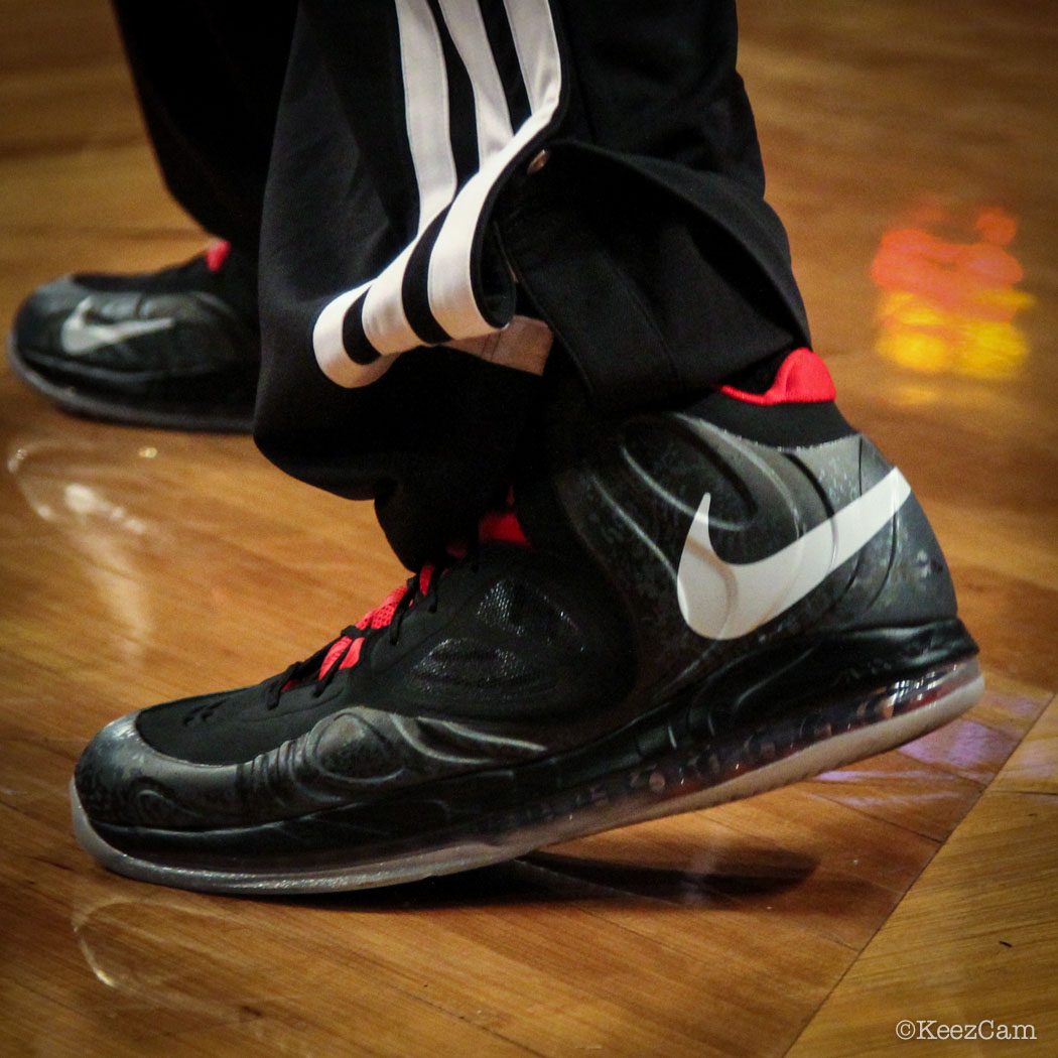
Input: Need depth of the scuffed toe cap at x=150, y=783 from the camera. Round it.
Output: about 74 centimeters
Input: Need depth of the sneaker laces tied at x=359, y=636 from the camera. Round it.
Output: about 76 centimeters
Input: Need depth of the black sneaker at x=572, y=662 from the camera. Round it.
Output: about 71 centimeters
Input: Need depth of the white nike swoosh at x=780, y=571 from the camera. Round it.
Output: about 69 centimeters
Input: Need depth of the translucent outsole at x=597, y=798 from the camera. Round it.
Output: about 71 centimeters
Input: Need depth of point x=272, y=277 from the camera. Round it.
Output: about 72 centimeters
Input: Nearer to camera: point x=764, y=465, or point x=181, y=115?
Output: point x=764, y=465
